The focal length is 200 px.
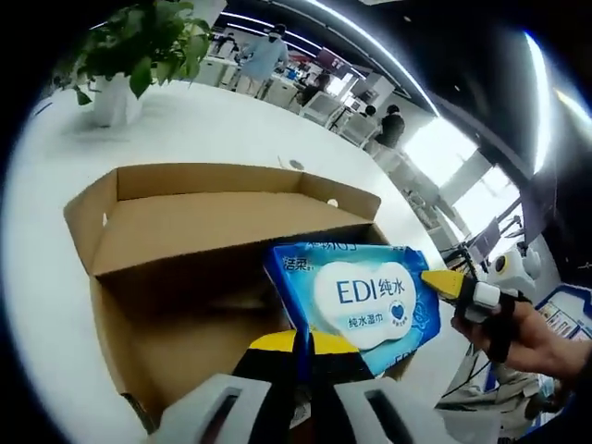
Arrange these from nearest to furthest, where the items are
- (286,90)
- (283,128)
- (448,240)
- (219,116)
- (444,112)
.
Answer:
(219,116), (283,128), (448,240), (286,90), (444,112)

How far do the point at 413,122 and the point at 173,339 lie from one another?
5.777 meters

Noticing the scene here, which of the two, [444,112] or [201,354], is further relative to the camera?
[444,112]

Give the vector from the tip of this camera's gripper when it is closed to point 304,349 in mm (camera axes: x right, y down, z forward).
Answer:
(3, 10, -27)

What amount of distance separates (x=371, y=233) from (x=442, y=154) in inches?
192.17

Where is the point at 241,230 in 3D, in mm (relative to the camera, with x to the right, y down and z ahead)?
(-47, -8, 142)

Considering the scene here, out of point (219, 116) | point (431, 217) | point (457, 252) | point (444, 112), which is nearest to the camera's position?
point (219, 116)

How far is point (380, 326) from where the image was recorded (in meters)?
0.131

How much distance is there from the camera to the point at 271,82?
203.3cm

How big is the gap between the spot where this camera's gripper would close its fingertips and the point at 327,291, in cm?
2.5

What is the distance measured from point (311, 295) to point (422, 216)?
291.9cm

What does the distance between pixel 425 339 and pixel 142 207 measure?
0.307 meters

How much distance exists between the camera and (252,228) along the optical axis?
14.9 centimetres

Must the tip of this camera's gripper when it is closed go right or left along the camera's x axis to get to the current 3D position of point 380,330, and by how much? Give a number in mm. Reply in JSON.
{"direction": "right", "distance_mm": 60}

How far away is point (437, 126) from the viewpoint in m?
3.375

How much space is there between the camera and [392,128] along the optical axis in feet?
8.187

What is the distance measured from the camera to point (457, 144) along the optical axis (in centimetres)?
302.9

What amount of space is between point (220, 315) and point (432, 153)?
5127 millimetres

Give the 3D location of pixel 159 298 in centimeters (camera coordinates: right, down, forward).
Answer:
(-11.2, 4.4, 11.5)

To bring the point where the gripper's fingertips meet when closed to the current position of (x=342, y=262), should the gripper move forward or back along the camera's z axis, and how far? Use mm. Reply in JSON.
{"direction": "forward", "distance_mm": 21}

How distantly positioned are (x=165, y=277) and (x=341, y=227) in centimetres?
16.9

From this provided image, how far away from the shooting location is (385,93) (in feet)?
13.259

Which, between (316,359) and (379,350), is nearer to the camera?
(316,359)

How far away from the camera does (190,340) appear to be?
13.5cm

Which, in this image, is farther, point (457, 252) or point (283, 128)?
point (457, 252)

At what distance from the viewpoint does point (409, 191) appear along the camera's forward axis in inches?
147.25

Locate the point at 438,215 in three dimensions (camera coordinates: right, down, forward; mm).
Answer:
(1520, -295, 1820)
